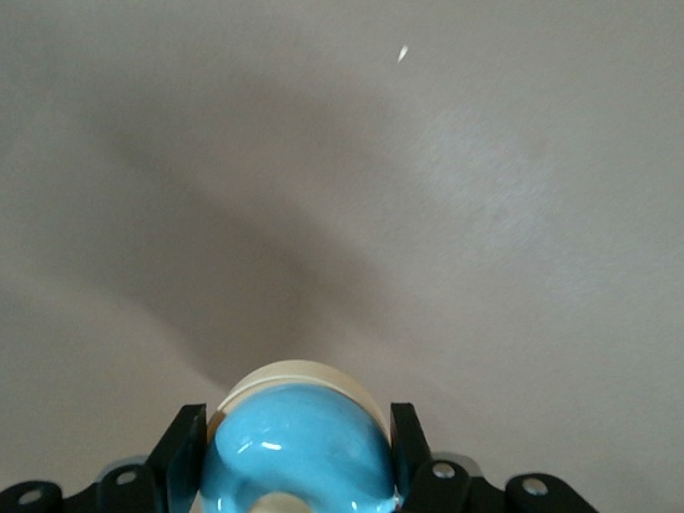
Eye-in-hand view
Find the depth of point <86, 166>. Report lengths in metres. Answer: Estimated at 0.212 m.
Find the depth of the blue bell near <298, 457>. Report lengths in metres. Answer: Estimated at 0.127 m.
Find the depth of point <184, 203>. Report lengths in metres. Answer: Estimated at 0.216 m.
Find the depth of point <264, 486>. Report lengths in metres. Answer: Estimated at 0.126 m.
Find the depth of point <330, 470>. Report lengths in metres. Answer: Estimated at 0.127 m.
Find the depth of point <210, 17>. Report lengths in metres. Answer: Estimated at 0.197 m.
